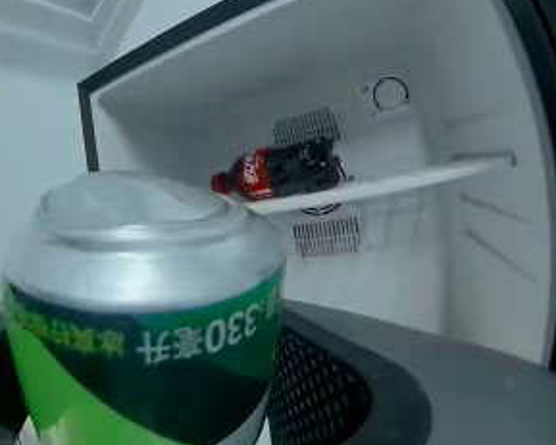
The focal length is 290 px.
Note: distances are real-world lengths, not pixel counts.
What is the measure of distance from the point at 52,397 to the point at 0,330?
3.0cm

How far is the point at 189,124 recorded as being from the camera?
0.419 meters

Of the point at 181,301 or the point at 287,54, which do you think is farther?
the point at 287,54

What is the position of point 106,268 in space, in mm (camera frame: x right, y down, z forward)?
(-44, 14, 69)

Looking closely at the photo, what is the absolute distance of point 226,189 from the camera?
1.238 ft

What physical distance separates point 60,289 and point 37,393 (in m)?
0.046

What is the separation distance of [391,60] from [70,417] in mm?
442

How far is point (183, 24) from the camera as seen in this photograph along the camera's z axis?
0.695ft

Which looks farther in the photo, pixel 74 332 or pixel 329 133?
pixel 329 133

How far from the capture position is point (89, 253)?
68mm

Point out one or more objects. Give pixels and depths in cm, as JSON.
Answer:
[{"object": "green drink can", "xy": [145, 370], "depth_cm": 7.2}]

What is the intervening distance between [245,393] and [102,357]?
53 mm

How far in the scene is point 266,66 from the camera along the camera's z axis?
304mm

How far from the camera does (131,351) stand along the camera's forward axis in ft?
0.227

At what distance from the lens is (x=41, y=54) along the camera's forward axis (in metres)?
0.658

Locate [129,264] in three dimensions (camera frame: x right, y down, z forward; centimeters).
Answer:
(-3.8, 1.3, 7.2)

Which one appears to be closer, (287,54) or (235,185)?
(287,54)

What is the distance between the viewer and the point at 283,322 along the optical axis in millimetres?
119
